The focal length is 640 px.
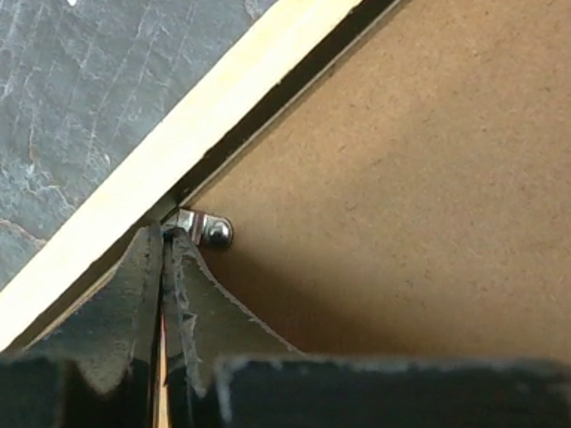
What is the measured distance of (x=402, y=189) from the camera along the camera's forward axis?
0.125 metres

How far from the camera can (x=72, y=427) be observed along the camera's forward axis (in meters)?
0.037

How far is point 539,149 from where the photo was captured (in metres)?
0.113

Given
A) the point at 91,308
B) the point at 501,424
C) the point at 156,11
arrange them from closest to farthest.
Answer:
the point at 501,424, the point at 91,308, the point at 156,11

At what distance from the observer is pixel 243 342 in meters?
0.083

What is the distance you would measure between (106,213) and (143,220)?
1.2 centimetres

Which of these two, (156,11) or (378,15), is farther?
(156,11)

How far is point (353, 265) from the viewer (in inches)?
5.08

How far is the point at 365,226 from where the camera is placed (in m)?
0.128

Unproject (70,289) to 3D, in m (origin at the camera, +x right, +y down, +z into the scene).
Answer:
(-0.056, 0.020, 0.164)

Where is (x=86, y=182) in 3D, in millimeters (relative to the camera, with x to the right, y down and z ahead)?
(-61, -10, 190)

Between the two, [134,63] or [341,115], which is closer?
[341,115]

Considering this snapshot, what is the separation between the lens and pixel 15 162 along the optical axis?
0.694ft

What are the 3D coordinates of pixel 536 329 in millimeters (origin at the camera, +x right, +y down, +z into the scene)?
(39, 18, 112)

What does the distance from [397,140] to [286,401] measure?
0.097m

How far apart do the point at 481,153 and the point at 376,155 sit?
19 millimetres

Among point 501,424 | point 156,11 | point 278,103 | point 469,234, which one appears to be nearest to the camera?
point 501,424

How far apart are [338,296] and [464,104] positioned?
0.140 ft

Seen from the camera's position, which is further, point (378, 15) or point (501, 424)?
point (378, 15)

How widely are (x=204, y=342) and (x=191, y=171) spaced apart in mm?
69

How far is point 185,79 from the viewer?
0.559 feet

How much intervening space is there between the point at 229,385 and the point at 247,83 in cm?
10.7

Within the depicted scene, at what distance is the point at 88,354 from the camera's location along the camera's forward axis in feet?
0.247
